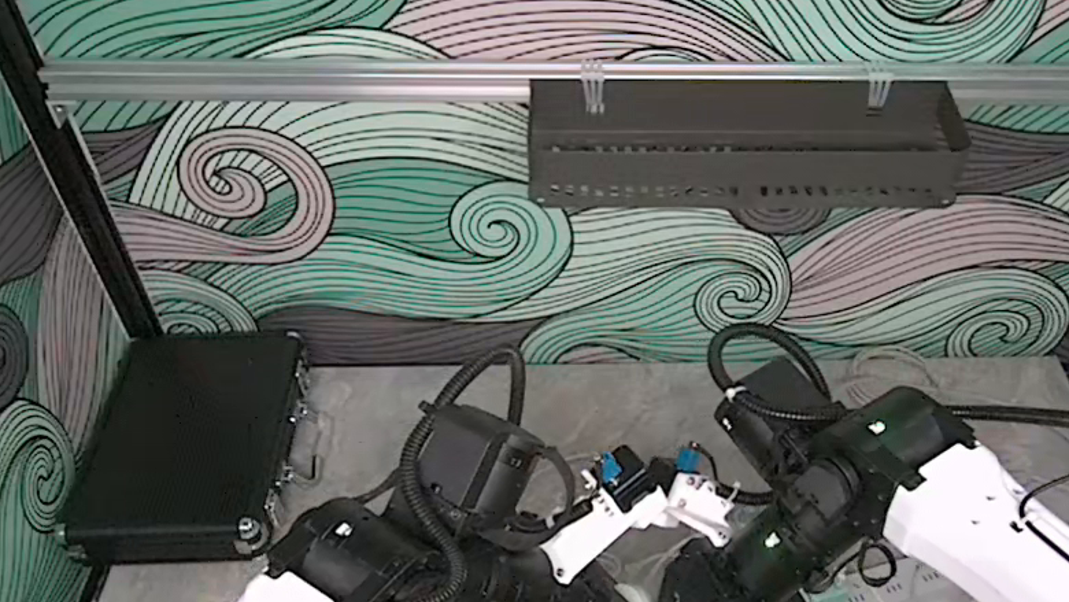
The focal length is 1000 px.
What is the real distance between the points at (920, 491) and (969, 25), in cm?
61.2
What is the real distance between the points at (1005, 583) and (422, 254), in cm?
81.6
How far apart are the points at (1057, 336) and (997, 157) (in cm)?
29.9
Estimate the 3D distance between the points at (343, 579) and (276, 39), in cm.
67.0
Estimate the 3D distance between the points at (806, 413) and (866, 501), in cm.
9.0
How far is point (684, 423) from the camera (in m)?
1.186
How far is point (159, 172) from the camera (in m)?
1.067
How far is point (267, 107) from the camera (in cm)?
101.4
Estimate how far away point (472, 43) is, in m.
0.968
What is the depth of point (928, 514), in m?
0.544
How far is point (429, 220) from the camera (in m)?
1.120
